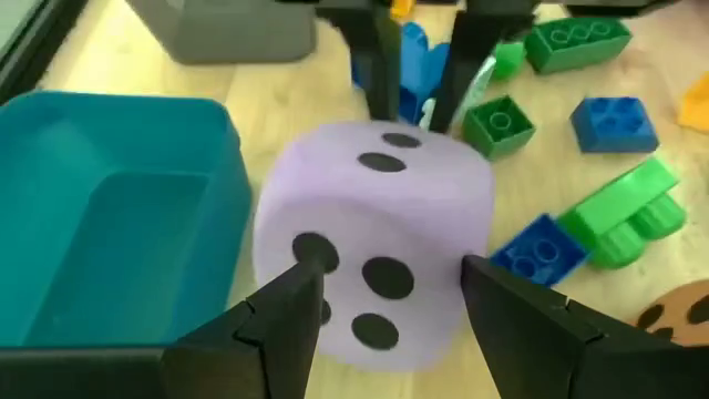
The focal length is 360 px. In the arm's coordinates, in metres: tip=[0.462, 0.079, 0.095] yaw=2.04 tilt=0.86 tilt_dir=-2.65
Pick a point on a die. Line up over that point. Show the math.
Die: at (374, 204)
Where the gripper would land: (390, 265)
Gap right in the picture: about -0.004 m
Gap up in the picture: about 0.011 m
Picture right, in the arm's axes = (cos(yaw), sin(yaw)) = (cos(2.04), sin(2.04)) = (-0.452, 0.892)
Picture up, in the arm's axes = (-sin(yaw), cos(yaw)) = (-0.892, -0.452)
Move = gap right * picture right + gap up * picture up = -0.004 * (-0.452, 0.892) + 0.011 * (-0.892, -0.452) = (-0.008, -0.009) m
Goal = tip + move = (0.462, 0.079) + (-0.008, -0.009) = (0.454, 0.070) m
Length of the move = sqrt((-0.008)^2 + (-0.009)^2) = 0.012 m
Already lined up (within 0.02 m)? 0.012 < 0.02, so yes
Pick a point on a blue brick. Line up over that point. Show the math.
Blue brick: at (543, 254)
Where the gripper would land: (390, 265)
Gap right in the picture: about 0.087 m
Gap up in the picture: about 0.032 m
Picture right, in the arm's axes = (cos(yaw), sin(yaw)) = (cos(2.04), sin(2.04)) = (-0.452, 0.892)
Picture up, in the arm's axes = (-sin(yaw), cos(yaw)) = (-0.892, -0.452)
Move = gap right * picture right + gap up * picture up = 0.087 * (-0.452, 0.892) + 0.032 * (-0.892, -0.452) = (-0.068, 0.063) m
Goal = tip + move = (0.462, 0.079) + (-0.068, 0.063) = (0.394, 0.142) m
Length of the move = sqrt((-0.068)^2 + 0.063^2) = 0.093 m
Already lined up (within 0.02 m)? 0.093 >= 0.02, so no
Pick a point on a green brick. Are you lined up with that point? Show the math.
Green brick: at (499, 129)
Where the gripper would land: (390, 265)
Gap right in the picture: about 0.076 m
Gap up in the picture: about 0.113 m
Picture right, in the arm's axes = (cos(yaw), sin(yaw)) = (cos(2.04), sin(2.04)) = (-0.452, 0.892)
Picture up, in the arm's axes = (-sin(yaw), cos(yaw)) = (-0.892, -0.452)
Move = gap right * picture right + gap up * picture up = 0.076 * (-0.452, 0.892) + 0.113 * (-0.892, -0.452) = (-0.135, 0.017) m
Goal = tip + move = (0.462, 0.079) + (-0.135, 0.017) = (0.327, 0.096) m
Length of the move = sqrt((-0.135)^2 + 0.017^2) = 0.136 m
Lined up (within 0.02 m)? 0.136 >= 0.02, so no
